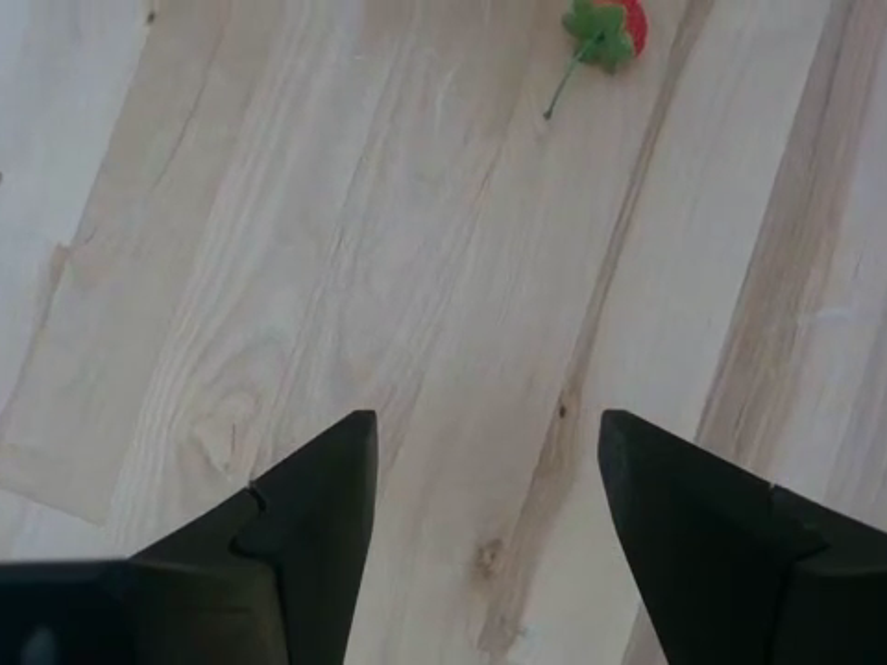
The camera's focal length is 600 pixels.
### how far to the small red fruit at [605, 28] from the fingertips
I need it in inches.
Approximately 6.1 in.

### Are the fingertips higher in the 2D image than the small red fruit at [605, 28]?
No.

